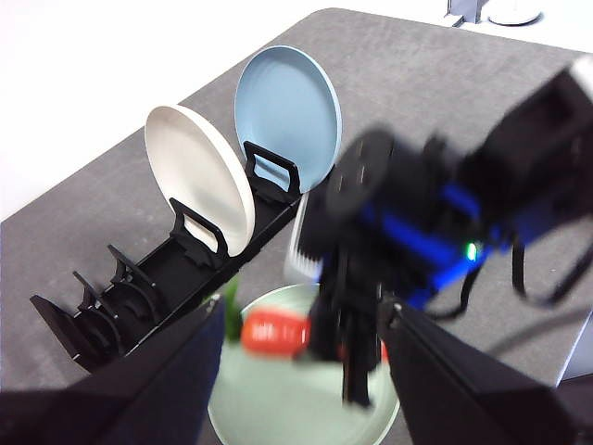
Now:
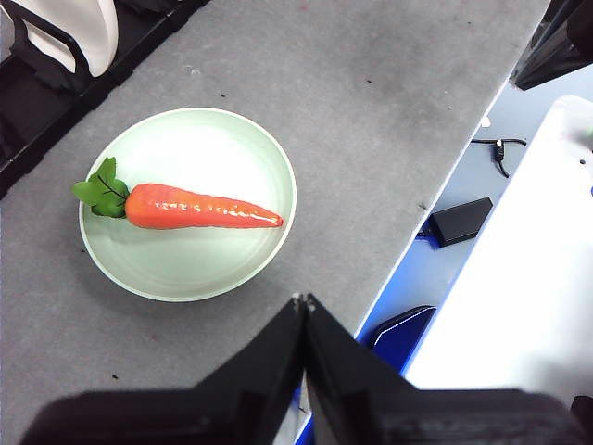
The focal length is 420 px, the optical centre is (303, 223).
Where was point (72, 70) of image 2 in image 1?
[214, 251]
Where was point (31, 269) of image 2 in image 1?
hidden
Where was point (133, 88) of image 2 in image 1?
[260, 264]
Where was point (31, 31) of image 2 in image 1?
[187, 221]
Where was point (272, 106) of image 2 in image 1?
hidden
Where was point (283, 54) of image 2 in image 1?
hidden
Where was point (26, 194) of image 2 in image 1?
hidden
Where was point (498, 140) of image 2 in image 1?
out of view
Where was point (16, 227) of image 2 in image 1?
hidden
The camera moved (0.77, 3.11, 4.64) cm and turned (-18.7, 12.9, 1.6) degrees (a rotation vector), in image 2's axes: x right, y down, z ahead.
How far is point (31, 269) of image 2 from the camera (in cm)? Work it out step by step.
Same point in image 1: hidden, so can't triangulate
Estimated depth ≈ 39.4 cm
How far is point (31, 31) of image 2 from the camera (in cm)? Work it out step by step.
Same point in image 1: (187, 221)
Lens distortion: small
Corrected for the turn = (187, 221) rotated by (18.7, -12.9, -1.6) degrees = (63, 76)
Disparity in y = 76 - 31 = 45 px
Pixels from centre = 76 - 223 = -147 px
Depth = (focal length * move down - pixels from centre * move ahead) / disparity = (420 * 3.11 - (-147) * 4.64) / 45 = (1306.2 - (-682.08)) / 45 = 1988.28 / 45 = 44.2 cm
